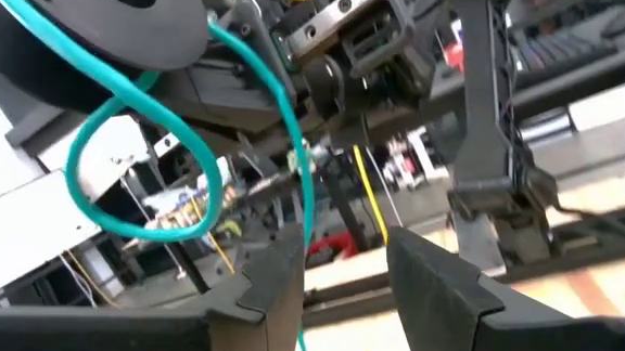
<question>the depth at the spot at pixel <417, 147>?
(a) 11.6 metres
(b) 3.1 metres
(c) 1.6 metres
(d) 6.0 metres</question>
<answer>(b) 3.1 metres</answer>
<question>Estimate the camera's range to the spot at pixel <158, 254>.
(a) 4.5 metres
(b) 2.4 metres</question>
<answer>(a) 4.5 metres</answer>
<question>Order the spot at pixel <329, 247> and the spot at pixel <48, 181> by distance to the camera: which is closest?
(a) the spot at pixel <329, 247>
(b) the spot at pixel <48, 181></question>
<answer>(a) the spot at pixel <329, 247></answer>
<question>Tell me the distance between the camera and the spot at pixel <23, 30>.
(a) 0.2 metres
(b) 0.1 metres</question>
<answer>(b) 0.1 metres</answer>
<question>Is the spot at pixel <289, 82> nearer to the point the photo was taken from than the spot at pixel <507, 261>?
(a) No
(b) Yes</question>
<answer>(b) Yes</answer>
